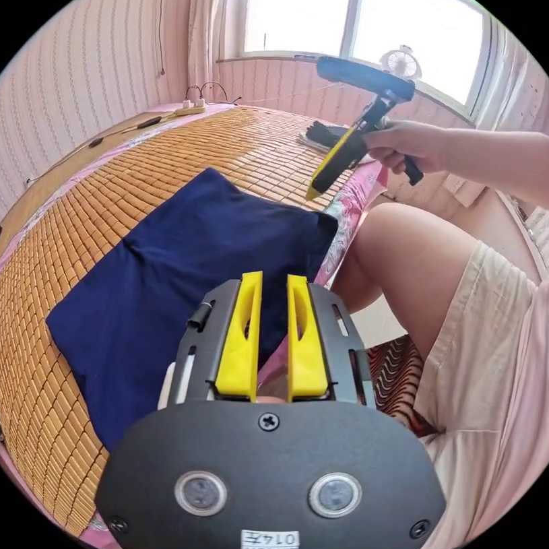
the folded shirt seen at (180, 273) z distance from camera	11.4 in
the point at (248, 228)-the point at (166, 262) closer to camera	the point at (166, 262)
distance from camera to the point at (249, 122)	29.2 in
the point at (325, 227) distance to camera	13.8 in
